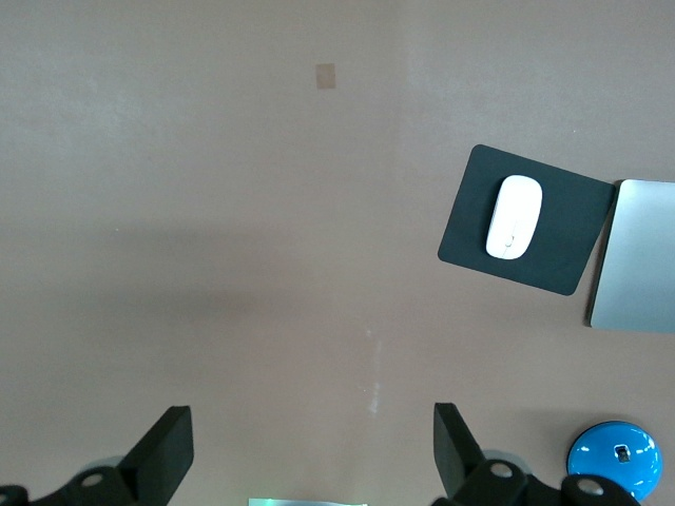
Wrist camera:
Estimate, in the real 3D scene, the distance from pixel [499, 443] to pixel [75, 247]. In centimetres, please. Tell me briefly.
It's about 68.8 cm.
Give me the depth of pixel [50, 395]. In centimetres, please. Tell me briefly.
Roughly 61.0 cm.
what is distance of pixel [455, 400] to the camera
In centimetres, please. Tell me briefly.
About 61.5 cm from the camera.
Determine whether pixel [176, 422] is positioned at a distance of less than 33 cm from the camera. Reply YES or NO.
YES.
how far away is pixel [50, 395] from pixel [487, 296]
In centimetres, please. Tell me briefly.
~66.5 cm
